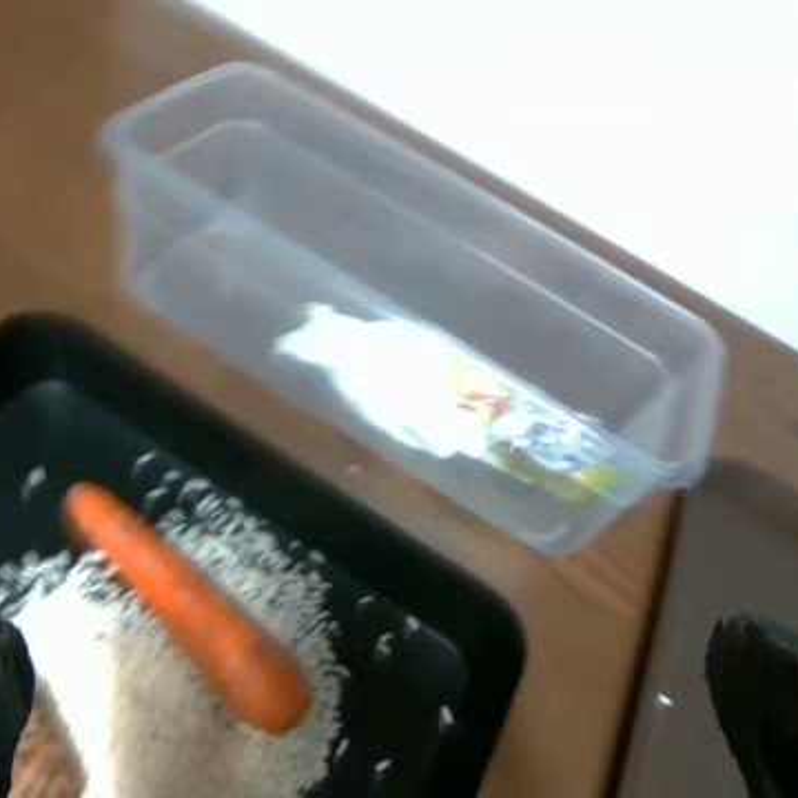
(1) In this gripper camera view, is the carrot narrow enough to fit between fingers that open to 2 in?
Solution: Yes
(2) To be centred horizontally in the shot, must the carrot move to the right or to the left?
Solution: Right
